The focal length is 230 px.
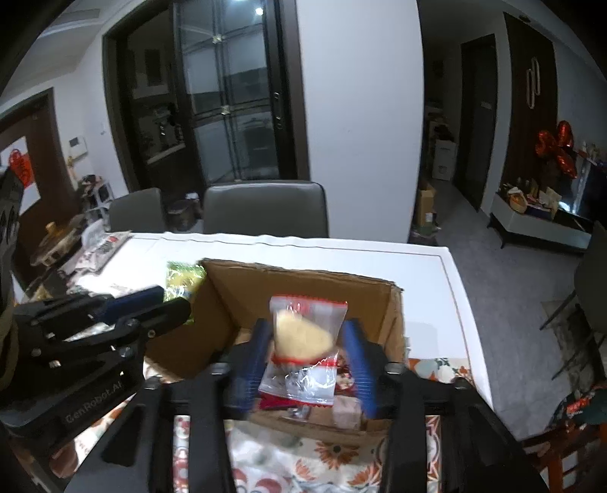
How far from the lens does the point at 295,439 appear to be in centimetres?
22.9

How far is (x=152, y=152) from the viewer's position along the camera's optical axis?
2.133 metres

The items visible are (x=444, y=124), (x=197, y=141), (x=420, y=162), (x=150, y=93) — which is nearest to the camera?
(x=420, y=162)

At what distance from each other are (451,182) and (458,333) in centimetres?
330.0

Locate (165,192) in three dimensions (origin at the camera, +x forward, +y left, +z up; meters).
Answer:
(1.921, 1.393, 0.676)

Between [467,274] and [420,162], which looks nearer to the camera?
[420,162]

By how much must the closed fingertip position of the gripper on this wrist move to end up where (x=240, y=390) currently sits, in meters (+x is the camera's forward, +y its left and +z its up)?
(-0.062, 0.023, -0.006)

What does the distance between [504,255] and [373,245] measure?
183.8 cm

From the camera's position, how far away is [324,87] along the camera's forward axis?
0.905m

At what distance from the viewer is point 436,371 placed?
27.9 centimetres

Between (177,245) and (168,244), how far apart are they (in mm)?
39

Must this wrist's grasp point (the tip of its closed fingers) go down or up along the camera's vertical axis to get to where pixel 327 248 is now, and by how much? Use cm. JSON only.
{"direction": "up", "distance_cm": 6.4}

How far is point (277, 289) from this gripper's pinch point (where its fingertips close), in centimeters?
14.2

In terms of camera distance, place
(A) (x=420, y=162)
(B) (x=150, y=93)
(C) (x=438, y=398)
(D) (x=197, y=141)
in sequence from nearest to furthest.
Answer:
(C) (x=438, y=398) → (A) (x=420, y=162) → (D) (x=197, y=141) → (B) (x=150, y=93)

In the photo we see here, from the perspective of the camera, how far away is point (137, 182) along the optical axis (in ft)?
5.067

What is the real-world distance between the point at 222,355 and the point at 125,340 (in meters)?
0.262

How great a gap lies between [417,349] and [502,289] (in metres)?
1.534

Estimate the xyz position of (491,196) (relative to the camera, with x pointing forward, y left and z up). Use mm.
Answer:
(1777, -1880, 661)

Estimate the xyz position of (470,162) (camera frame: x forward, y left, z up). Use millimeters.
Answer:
(2203, -2033, 1227)

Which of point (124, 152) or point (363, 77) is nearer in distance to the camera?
point (363, 77)

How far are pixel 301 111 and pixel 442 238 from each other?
1.491 m

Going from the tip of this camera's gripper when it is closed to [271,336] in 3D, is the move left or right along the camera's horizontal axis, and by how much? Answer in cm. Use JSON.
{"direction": "left", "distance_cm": 1.8}

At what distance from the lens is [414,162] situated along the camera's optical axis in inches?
41.84

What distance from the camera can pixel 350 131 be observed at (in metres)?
1.038

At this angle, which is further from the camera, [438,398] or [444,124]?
[444,124]

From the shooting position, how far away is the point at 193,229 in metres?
2.153

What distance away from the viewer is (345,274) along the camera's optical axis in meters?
0.234
